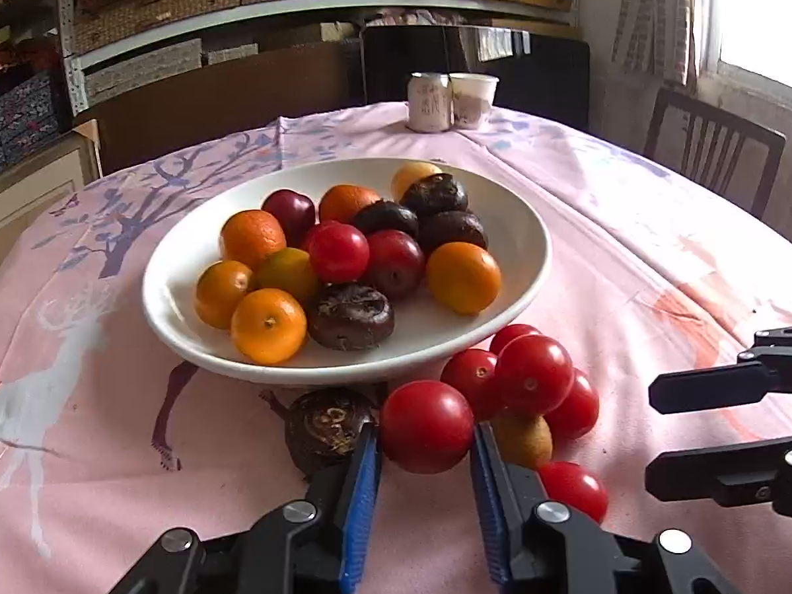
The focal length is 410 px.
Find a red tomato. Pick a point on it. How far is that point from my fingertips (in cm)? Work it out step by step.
Where the fingertips would meet: at (423, 442), depth ≈ 13.1 cm
Red tomato: at (426, 425), depth ≈ 11.1 cm
Ahead = object depth − fingertip depth = 11.1 − 13.1 = -2.0 cm
Right of the fingertips ≈ 0.1 cm
Down from the fingertips ≈ -1.0 cm
Distance = √(ahead² + right² + down²) = √((-2.0)² + 0.1² + (-1.0)²) = 2.2 cm
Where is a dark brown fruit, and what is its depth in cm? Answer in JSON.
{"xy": [324, 425], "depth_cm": 14.7}
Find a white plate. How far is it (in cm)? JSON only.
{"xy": [515, 270], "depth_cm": 23.2}
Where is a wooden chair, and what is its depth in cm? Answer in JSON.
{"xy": [714, 155], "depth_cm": 72.2}
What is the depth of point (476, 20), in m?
1.198
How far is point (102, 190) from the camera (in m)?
0.451
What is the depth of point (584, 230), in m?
0.309
